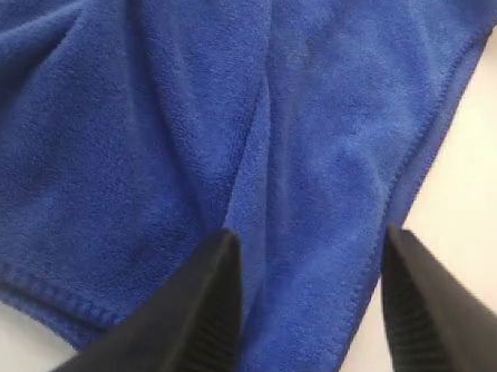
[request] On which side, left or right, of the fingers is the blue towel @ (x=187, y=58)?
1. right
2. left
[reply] 2
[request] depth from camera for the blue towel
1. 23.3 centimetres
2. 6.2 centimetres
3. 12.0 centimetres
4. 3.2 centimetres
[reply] 1
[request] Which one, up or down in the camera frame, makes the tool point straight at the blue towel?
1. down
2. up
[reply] 2
